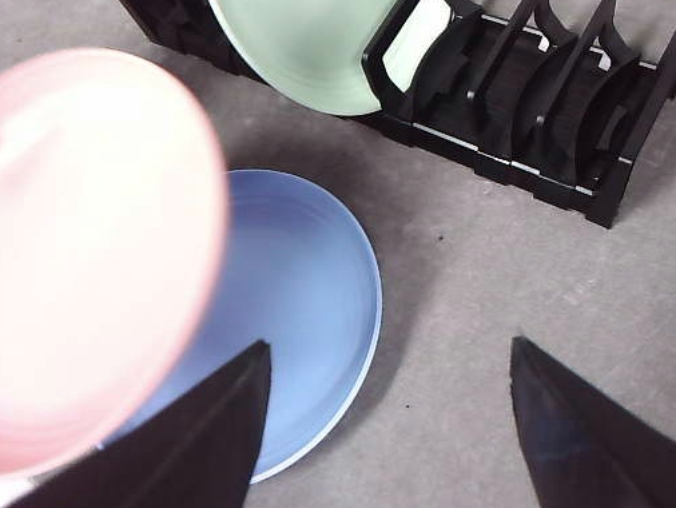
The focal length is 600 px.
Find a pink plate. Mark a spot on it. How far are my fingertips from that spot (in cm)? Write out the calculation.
Where the fingertips would meet: at (392, 359), depth ~ 12.3 cm
Pink plate: at (90, 206), depth ~ 30.6 cm
Forward = object depth - fingertip depth = 30.6 - 12.3 = 18.3 cm
Right of the fingertips ~ -15.1 cm
Down from the fingertips ~ -3.4 cm
Distance = sqrt(forward**2 + right**2 + down**2) = sqrt(18.3**2 + (-15.1)**2 + (-3.4)**2) = 24.0 cm
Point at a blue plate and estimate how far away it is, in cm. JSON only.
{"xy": [298, 289], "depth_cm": 38.7}
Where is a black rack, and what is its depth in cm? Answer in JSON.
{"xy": [547, 108], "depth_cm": 32.9}
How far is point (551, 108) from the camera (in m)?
0.33
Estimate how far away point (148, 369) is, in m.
0.26
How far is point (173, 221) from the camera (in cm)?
28.8
